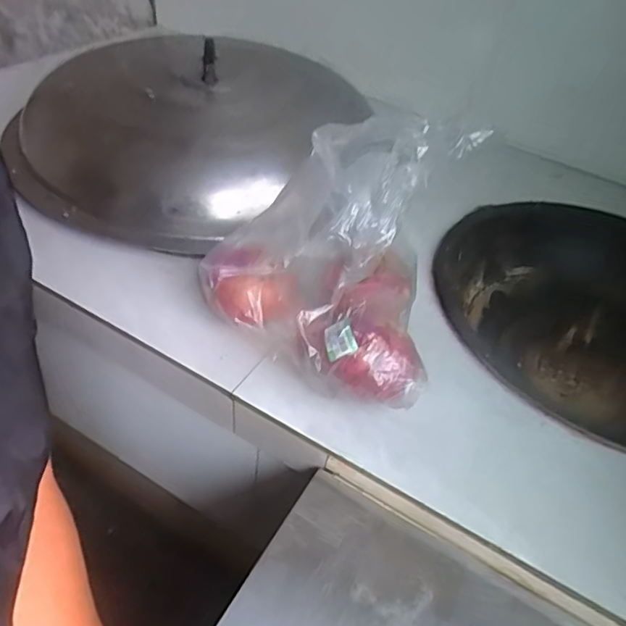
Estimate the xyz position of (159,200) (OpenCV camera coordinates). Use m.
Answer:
(-0.186, -0.137, 0.653)

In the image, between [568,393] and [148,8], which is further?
[148,8]

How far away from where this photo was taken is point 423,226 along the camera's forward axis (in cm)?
71.3

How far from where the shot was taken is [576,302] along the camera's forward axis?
81.7cm

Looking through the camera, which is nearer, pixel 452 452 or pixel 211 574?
pixel 452 452

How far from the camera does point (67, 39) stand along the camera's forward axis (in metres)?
1.389

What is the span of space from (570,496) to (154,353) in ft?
1.427

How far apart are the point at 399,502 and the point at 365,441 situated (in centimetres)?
6.3

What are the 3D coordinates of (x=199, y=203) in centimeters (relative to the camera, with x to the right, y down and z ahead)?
(-13.7, -13.3, 65.1)

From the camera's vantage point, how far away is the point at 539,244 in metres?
0.817

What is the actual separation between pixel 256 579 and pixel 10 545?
0.296 metres

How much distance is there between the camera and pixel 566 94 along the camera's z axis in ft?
2.246

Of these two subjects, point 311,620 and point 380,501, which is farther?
point 380,501

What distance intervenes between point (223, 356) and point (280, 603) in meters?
0.241

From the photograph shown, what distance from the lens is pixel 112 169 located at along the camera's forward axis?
25.62 inches

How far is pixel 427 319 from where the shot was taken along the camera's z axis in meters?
0.648

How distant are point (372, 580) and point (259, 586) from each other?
0.095 m

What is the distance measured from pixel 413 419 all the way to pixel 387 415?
2.8cm

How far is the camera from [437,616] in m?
0.437

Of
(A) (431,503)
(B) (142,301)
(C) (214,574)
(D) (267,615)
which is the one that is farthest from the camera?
(C) (214,574)

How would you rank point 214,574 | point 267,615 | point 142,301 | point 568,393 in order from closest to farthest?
1. point 267,615
2. point 142,301
3. point 568,393
4. point 214,574

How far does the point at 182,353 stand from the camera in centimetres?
56.7

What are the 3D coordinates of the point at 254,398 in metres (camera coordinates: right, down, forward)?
(-0.058, 0.086, 0.537)
